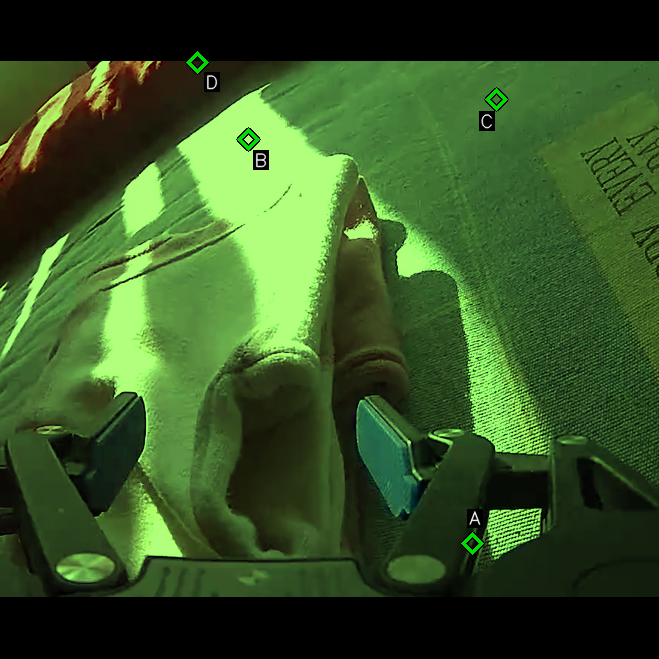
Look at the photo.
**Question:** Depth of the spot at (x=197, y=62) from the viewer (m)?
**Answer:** Estimated at 0.758 m.

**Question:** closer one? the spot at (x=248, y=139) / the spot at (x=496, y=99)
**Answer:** The spot at (x=496, y=99) is closest.

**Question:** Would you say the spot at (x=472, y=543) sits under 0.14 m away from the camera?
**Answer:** Yes

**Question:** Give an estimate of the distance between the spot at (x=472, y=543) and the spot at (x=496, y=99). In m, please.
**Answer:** I get 0.345 m.

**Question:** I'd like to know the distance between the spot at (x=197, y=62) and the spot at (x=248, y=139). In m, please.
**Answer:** Looks like 0.315 m.

